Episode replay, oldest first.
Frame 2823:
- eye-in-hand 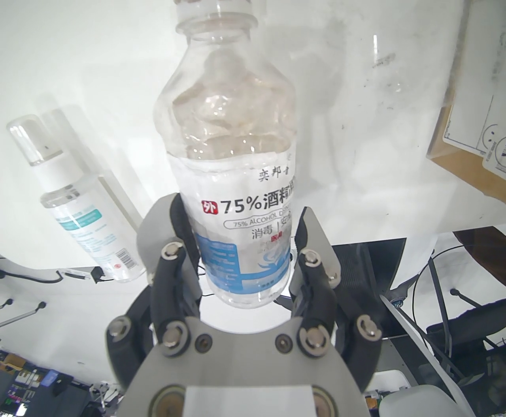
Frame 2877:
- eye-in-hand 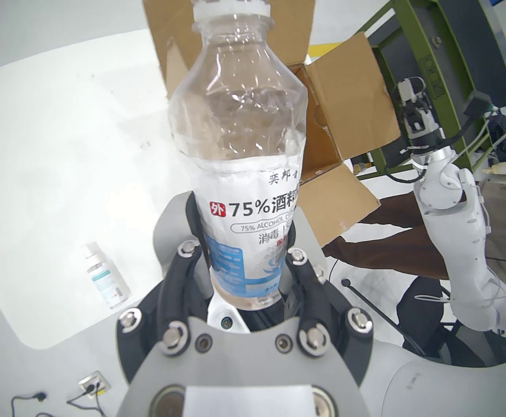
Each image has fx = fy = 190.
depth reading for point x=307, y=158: 519 millimeters.
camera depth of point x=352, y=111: 391 millimeters.
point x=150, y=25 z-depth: 227 millimeters.
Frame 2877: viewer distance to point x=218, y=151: 73 millimeters.
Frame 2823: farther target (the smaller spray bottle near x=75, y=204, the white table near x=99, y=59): The smaller spray bottle.
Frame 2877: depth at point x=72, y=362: 807 millimeters.
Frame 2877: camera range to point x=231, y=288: 119 millimeters.
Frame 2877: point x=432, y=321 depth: 1134 millimeters.
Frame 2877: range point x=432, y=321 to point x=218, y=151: 1799 millimeters.
